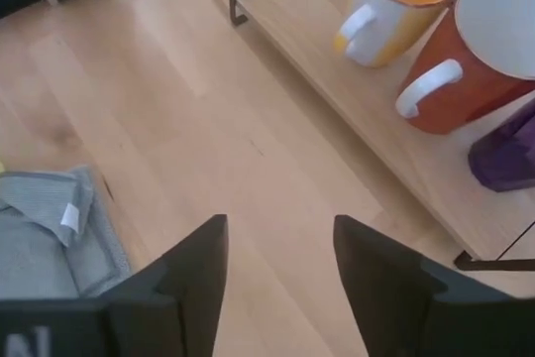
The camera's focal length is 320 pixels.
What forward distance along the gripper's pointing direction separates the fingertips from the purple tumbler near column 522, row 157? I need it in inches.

Approx. 6.5 in

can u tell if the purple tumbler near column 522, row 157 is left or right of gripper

Right

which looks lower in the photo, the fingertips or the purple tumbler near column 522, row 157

The fingertips

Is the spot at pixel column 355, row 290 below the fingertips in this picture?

Yes

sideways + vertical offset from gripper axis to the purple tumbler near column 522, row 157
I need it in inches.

Right by 8.6 in / down by 0.9 in

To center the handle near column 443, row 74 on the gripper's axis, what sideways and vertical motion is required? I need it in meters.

Right by 0.130 m / up by 0.045 m

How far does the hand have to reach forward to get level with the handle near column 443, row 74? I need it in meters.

Approx. 0.156 m

